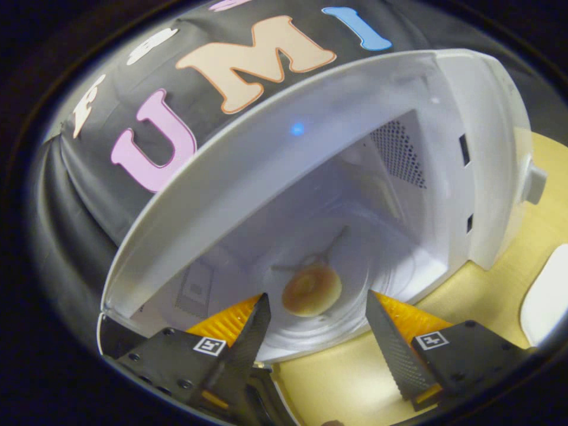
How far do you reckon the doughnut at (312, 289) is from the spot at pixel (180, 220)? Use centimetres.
19.5 cm.
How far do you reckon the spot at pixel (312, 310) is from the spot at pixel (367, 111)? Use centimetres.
22.7 cm.
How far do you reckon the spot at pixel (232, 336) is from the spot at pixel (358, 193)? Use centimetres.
28.0 cm.
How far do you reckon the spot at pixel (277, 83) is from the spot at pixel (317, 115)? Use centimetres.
46.5 cm.
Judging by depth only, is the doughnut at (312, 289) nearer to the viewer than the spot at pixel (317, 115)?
No.
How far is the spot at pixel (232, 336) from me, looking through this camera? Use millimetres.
80 mm.
